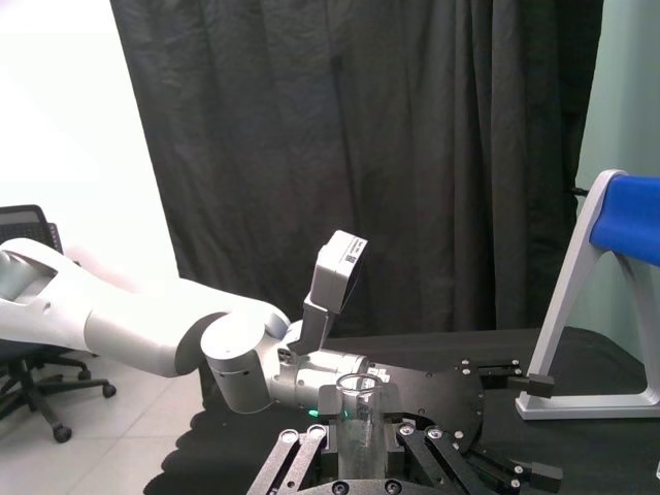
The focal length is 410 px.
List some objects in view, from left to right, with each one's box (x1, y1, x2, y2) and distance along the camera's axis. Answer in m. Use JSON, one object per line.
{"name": "black office chair", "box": [0, 205, 117, 442], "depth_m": 1.727}
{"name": "black curtain", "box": [112, 0, 602, 335], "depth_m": 1.006}
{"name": "blue and white stand", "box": [516, 170, 660, 420], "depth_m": 0.375}

